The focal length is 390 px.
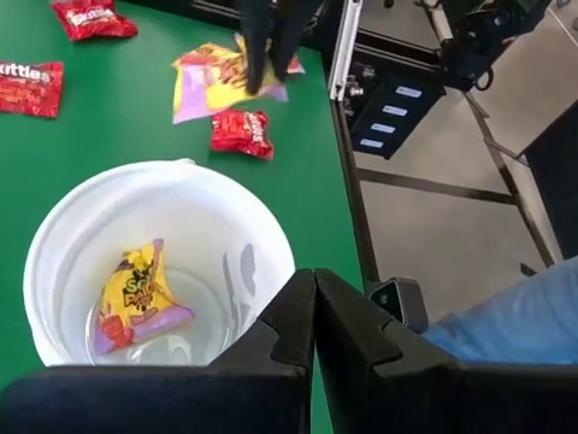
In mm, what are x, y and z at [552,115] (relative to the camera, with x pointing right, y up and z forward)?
(1728, 668, 2581)

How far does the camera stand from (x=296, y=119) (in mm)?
492

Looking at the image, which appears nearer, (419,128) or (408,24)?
(419,128)

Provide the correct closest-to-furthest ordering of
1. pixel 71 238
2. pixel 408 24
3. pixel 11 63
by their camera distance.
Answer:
1. pixel 71 238
2. pixel 11 63
3. pixel 408 24

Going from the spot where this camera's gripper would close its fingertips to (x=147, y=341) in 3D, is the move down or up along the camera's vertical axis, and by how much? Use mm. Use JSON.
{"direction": "down", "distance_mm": 75}

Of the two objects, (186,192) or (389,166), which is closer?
(186,192)

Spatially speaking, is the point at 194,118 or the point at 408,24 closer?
the point at 194,118

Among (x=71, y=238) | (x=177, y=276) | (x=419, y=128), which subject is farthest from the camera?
(x=419, y=128)

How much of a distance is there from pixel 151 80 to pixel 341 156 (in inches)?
9.54

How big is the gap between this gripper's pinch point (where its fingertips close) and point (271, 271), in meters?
0.145

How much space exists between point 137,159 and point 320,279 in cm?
33.6

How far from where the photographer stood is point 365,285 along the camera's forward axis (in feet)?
1.289

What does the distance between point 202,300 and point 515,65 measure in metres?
3.247

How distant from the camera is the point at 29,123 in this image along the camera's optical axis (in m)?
0.367

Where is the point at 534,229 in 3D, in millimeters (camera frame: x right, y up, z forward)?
(1169, -61, 1873)

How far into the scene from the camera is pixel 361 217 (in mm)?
440

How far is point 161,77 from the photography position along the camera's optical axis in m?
0.456

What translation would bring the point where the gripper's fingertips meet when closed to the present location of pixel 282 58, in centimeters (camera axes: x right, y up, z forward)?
(-1.2, 11.8, 13.2)

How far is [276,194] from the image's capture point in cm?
41.8

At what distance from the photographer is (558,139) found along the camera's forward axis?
1945 mm

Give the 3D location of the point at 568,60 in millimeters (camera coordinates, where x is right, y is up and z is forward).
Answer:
(2273, 1266, 3195)

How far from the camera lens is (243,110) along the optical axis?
0.470 meters

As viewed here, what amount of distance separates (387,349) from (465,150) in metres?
2.220

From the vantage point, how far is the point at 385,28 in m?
2.486

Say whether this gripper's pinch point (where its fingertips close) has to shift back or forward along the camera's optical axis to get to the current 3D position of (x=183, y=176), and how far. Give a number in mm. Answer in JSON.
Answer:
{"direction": "forward", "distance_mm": 151}

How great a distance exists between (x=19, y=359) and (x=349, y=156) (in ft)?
1.274

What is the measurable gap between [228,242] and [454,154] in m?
1.952
